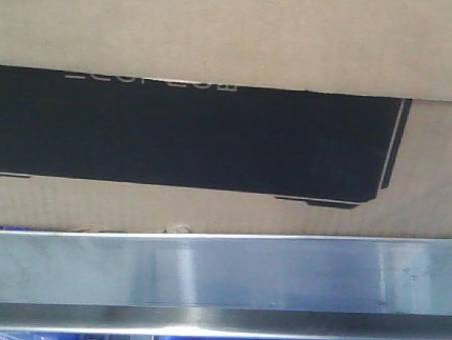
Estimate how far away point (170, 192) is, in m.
0.287
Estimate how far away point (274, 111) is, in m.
0.257
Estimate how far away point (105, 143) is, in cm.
27.1
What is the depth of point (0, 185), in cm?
29.1
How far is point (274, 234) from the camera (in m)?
0.299
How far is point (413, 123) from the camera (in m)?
0.257
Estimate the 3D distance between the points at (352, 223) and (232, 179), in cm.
7.4
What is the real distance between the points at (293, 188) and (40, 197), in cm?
14.4
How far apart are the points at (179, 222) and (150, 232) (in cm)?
1.8
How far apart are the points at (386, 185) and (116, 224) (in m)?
0.156
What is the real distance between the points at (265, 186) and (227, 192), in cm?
2.1
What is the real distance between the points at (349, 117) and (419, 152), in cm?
4.3
